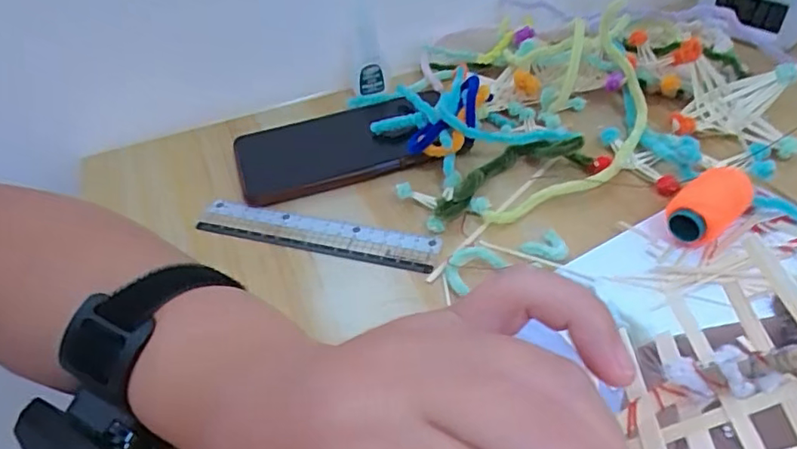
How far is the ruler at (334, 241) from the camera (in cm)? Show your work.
Edge pixels: (202, 214), (434, 256)
Actual span ≈ 14.9 cm
Span in the image = sqrt((434 - 202)^2 + (256 - 214)^2) = 236 px
Focal length ≈ 560 px
Depth = focal length * actual span / span in the image = 560 * 14.9 / 236 = 35.4 cm
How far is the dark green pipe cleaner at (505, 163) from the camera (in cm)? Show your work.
Edge pixels: (436, 201), (584, 142)
Actual span ≈ 10.5 cm
Span in the image = sqrt((584 - 436)^2 + (201 - 142)^2) = 159 px
Depth = focal length * actual span / span in the image = 560 * 10.5 / 159 = 37.0 cm
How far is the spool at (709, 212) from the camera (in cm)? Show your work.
Edge pixels: (675, 238), (743, 171)
Actual span ≈ 5.4 cm
Span in the image = sqrt((743 - 675)^2 + (238 - 171)^2) = 95 px
Depth = focal length * actual span / span in the image = 560 * 5.4 / 95 = 31.8 cm
